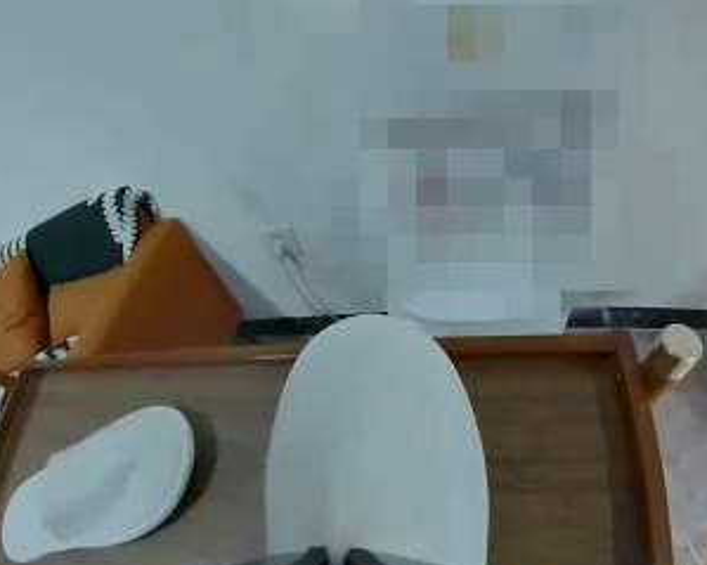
The estimated depth of the surface at (x=20, y=258) from the camera is 880 millimetres.
In camera coordinates, the surface at (x=254, y=533) has a depth of 184 millimetres.
The estimated depth of the surface at (x=24, y=471) from the camera is 261 millimetres.
